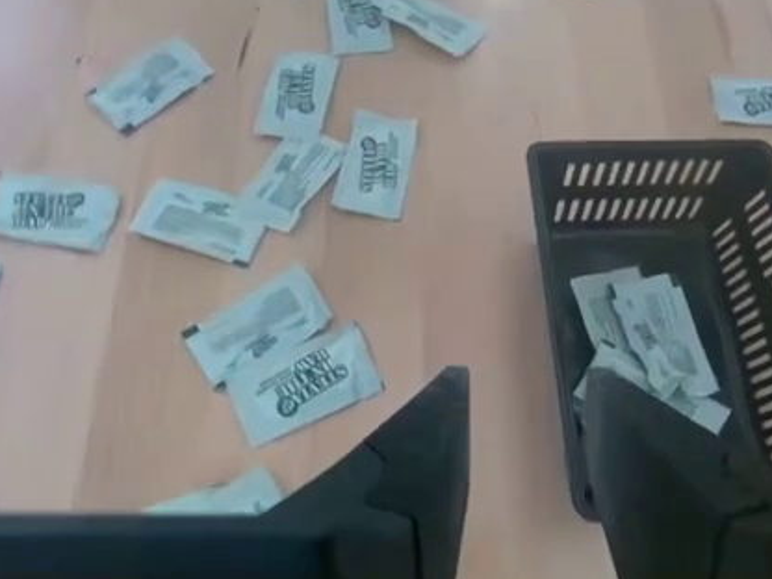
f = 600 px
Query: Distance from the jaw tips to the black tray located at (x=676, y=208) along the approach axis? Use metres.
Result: 0.202 m.
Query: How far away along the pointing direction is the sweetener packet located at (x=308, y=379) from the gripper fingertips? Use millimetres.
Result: 144 mm.
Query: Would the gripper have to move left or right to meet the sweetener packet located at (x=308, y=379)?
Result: Left.
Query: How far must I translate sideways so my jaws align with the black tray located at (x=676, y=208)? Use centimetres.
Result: 9.4 cm right.
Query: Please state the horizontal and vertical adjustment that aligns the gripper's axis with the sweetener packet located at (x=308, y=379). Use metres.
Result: 0.081 m left, 0.065 m down.
